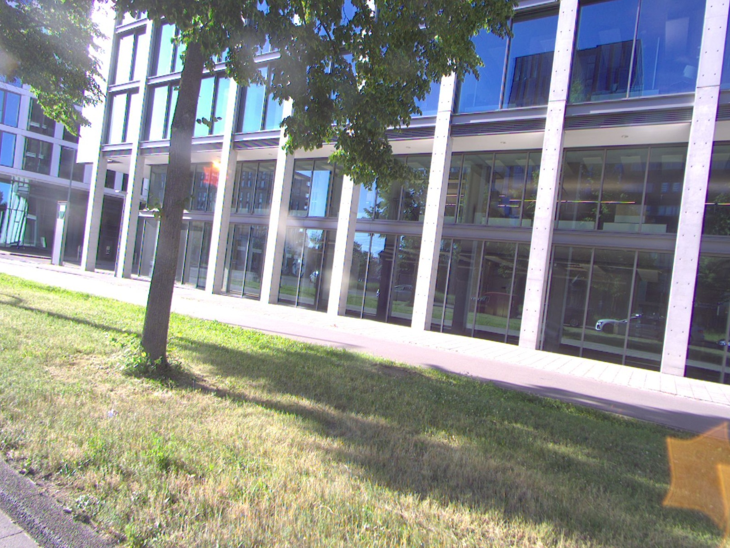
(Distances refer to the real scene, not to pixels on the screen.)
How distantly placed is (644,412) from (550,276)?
8.33 metres

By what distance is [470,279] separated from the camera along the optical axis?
54.9 ft

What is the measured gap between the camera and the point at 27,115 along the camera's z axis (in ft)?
139

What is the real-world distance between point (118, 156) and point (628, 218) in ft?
94.0

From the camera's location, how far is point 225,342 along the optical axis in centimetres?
864

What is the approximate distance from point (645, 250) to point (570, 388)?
24.5 feet

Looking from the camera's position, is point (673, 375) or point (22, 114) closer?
point (673, 375)

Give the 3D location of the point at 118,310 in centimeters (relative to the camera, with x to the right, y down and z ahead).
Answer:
(-656, 94, 1243)

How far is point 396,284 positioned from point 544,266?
6.57 m

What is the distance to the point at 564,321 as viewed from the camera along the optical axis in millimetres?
14627

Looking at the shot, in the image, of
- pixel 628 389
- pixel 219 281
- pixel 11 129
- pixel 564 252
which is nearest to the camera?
pixel 628 389

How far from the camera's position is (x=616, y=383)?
935cm

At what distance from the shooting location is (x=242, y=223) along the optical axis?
23.6 meters

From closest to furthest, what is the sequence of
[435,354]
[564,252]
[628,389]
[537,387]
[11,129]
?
1. [537,387]
2. [628,389]
3. [435,354]
4. [564,252]
5. [11,129]

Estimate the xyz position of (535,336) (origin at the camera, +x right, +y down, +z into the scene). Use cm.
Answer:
(512, 180, 1319)

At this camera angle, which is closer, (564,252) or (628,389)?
(628,389)

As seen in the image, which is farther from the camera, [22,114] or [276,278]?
[22,114]

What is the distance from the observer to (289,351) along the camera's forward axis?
28.5ft

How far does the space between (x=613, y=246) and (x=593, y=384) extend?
6.49m

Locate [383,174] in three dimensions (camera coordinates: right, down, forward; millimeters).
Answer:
(246, -1254, 5963)

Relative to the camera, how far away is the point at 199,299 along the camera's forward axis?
18349 mm

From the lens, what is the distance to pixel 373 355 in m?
8.99

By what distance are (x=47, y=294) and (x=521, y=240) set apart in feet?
48.4
